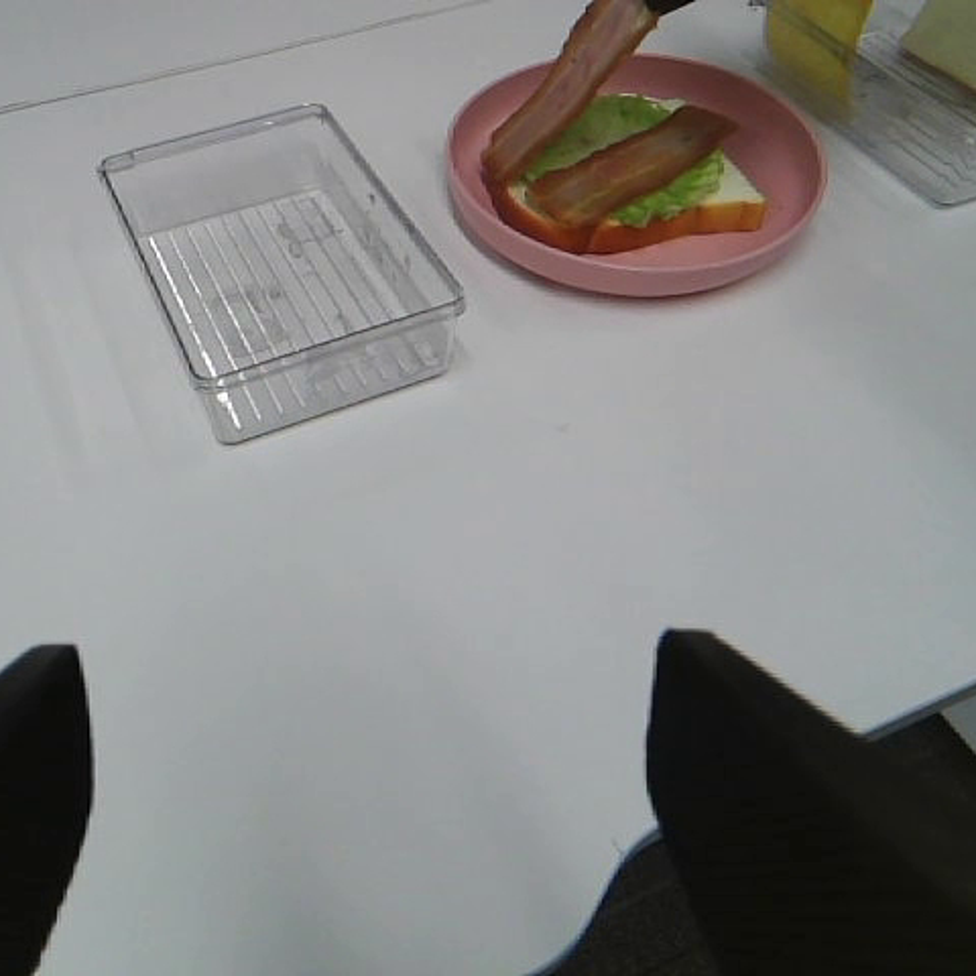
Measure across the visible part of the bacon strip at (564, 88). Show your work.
Real size ≈ 2.7 cm
Opposite edges: (547, 75), (585, 106)
Size in the image = √((585 − 547)² + (106 − 75)²) = 49 px
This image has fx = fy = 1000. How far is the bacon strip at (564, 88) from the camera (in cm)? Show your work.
Distance from the camera = focal length × real size ÷ size in the image = 1000 × 2.7 ÷ 49 = 55.1 cm
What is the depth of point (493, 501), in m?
0.448
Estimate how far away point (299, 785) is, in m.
0.367
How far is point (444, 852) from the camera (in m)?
0.350
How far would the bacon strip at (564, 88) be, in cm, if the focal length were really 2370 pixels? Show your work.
Distance from the camera = focal length × real size ÷ size in the image = 2370 × 2.7 ÷ 49 = 130.6 cm
